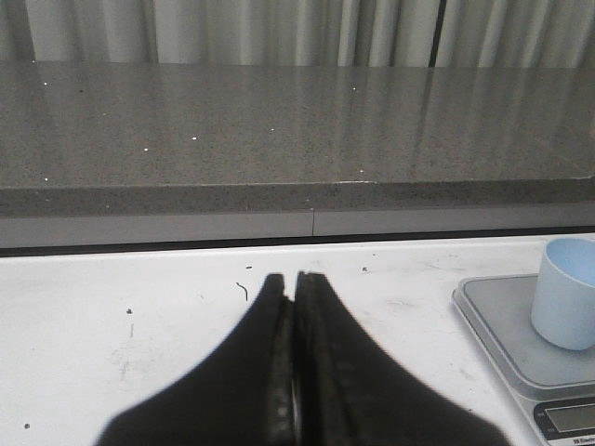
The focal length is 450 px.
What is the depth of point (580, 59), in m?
1.227
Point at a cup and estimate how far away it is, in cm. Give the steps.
Location: (562, 311)
Endpoints: (562, 239), (562, 347)
Size in the image = 347 − 239 = 108 px
True size ≈ 9.9 cm
Depth = focal length × true size ÷ size in the image = 450 × 9.9 ÷ 108 = 41.2 cm
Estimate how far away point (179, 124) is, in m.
0.740
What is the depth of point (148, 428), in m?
0.057
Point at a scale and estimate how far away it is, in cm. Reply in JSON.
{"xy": [548, 378], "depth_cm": 39.6}
